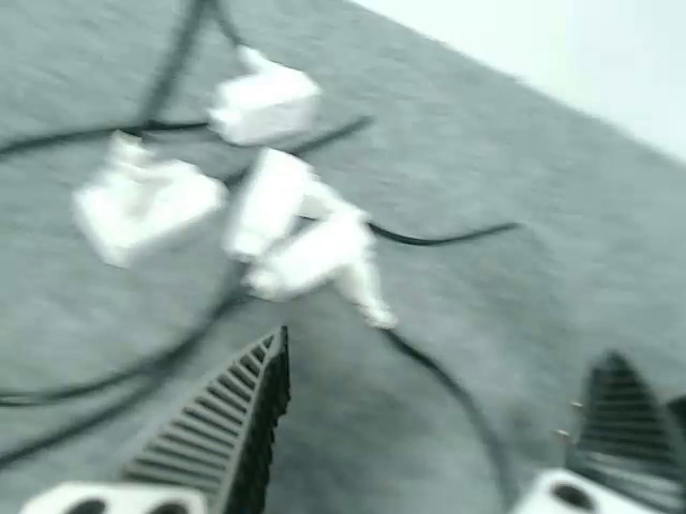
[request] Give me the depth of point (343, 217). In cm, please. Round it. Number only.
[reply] 22
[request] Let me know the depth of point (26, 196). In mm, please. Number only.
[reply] 199
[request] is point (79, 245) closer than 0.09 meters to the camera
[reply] Nope.
